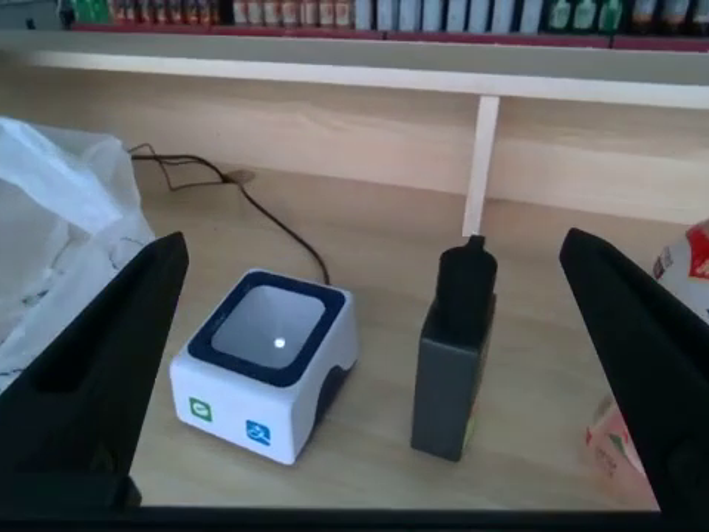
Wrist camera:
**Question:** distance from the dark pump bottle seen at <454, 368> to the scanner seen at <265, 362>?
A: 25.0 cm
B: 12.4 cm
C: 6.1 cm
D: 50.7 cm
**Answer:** B: 12.4 cm

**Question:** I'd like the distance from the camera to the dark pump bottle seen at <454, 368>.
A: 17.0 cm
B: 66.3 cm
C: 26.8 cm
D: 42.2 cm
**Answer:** C: 26.8 cm

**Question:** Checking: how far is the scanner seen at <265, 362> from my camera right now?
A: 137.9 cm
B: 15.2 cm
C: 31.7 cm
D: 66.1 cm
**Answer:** C: 31.7 cm

